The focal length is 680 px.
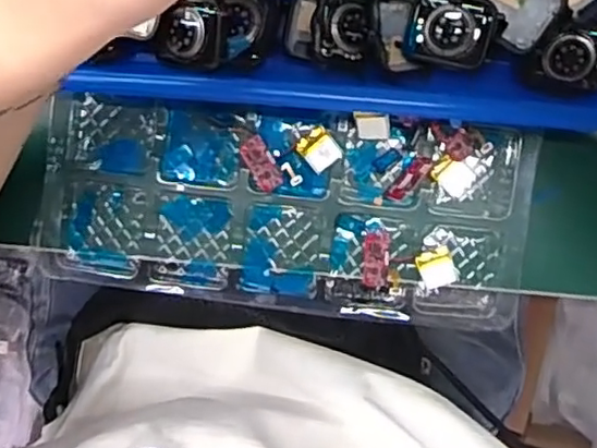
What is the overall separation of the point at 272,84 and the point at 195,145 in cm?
6.1

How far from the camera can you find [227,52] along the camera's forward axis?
332 mm

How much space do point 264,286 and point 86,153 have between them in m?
0.12

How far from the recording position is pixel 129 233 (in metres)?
0.38

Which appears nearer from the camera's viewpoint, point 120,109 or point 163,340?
point 120,109

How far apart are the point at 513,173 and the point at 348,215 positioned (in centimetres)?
9.3

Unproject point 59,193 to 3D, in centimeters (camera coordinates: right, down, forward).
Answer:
(-13.0, -1.7, 36.6)

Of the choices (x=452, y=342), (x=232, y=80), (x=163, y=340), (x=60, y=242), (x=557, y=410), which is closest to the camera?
(x=232, y=80)

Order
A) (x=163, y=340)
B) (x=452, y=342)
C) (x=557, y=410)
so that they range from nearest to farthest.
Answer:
(x=163, y=340)
(x=452, y=342)
(x=557, y=410)

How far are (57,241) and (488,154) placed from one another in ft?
0.80

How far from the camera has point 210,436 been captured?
0.31m

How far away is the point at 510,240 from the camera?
0.37 m

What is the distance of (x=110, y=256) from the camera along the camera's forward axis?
1.257ft

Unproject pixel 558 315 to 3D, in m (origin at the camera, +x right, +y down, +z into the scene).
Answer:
(0.319, 0.112, 0.839)

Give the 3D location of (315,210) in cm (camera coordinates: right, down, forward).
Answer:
(0.9, -0.7, 37.6)

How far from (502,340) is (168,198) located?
1.126 feet

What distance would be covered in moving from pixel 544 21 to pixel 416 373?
0.27 meters

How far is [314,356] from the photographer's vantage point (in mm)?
396

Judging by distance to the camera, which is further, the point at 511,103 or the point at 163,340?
the point at 163,340

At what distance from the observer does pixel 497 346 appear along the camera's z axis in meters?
0.58

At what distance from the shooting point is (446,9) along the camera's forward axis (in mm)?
334

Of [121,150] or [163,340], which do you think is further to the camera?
[163,340]

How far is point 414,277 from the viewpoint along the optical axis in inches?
14.87
